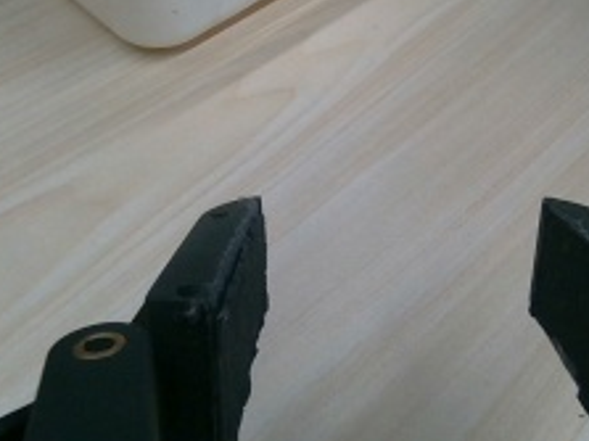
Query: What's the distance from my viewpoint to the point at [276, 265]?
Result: ~18.6 centimeters
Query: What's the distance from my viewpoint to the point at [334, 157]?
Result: ~21.0 centimeters
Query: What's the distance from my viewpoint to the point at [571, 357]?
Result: ~8.7 centimeters
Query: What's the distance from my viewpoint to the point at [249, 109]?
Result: ~22.5 centimeters
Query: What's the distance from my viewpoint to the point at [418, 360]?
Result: ~16.6 centimeters
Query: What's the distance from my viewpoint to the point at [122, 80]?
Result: ~23.6 centimeters
